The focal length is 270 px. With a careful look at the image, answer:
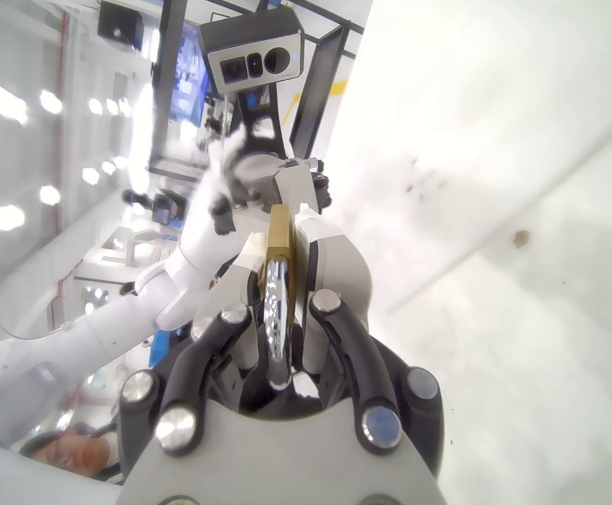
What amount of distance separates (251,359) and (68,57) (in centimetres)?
547.2

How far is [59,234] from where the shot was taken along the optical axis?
405.9 centimetres

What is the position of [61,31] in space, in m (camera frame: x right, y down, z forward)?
(-3.398, -3.084, 3.131)

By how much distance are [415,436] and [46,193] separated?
536.3 centimetres

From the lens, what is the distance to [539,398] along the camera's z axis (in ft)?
0.613

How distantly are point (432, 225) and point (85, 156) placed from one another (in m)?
5.688

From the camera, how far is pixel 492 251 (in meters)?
0.233

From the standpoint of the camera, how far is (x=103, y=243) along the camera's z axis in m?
4.487

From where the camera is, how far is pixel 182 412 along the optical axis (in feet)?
0.196

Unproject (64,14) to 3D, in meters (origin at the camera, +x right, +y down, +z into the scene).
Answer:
(-3.314, -3.286, 3.063)

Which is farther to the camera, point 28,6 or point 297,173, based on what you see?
point 28,6

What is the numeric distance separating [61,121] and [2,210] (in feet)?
5.264

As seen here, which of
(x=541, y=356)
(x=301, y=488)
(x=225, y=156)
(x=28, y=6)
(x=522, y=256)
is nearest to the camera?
(x=301, y=488)

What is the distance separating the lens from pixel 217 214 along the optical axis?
20.2 centimetres

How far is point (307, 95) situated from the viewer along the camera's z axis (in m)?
1.582

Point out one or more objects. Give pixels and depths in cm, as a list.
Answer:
- silver shackle (276, 300): 9.9 cm
- brass padlock (281, 240): 10.7 cm

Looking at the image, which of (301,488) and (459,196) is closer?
(301,488)

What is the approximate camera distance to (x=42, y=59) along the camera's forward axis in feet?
9.709
